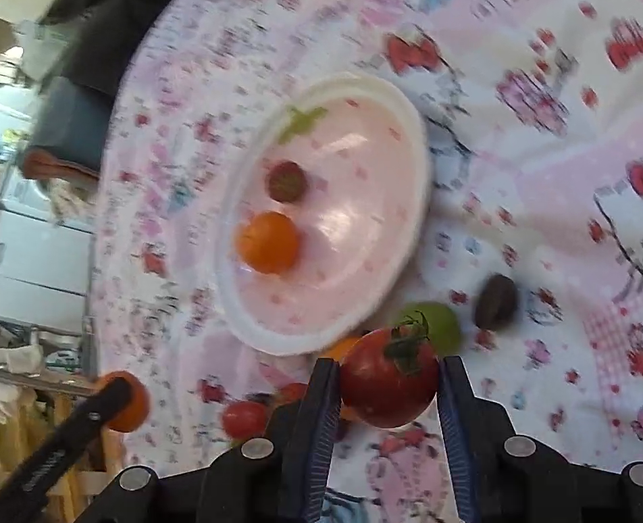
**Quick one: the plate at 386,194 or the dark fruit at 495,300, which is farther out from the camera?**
The plate

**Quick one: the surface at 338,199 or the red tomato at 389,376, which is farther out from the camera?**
The surface at 338,199

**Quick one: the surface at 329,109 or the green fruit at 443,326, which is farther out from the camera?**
The surface at 329,109

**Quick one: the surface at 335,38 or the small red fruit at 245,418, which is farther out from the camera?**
The surface at 335,38

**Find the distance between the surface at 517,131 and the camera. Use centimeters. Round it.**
Roughly 19 cm

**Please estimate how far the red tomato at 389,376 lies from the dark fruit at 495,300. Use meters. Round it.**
Roughly 0.09 m

